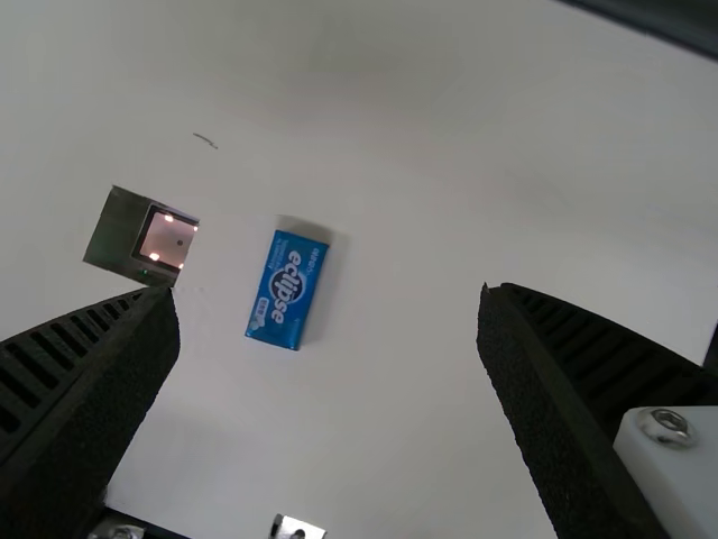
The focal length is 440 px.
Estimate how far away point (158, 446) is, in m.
0.322
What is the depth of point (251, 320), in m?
0.299
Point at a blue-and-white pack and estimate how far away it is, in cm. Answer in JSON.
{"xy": [295, 258], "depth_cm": 30.3}
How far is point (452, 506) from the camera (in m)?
0.324
